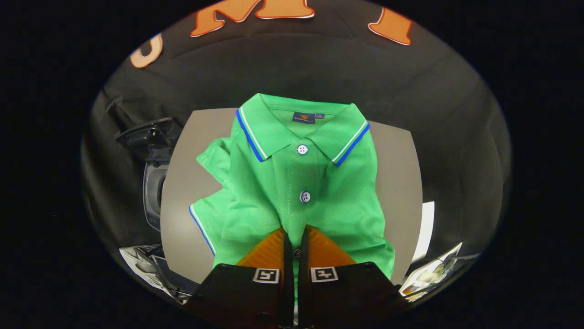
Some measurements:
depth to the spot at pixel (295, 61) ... 17.1 in
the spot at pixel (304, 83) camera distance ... 21.8 in
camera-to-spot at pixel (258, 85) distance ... 22.3 in
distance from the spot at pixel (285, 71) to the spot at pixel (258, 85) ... 6.0 in
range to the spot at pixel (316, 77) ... 20.4 in
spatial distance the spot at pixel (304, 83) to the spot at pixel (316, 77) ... 2.5 in
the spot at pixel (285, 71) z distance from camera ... 19.2 in
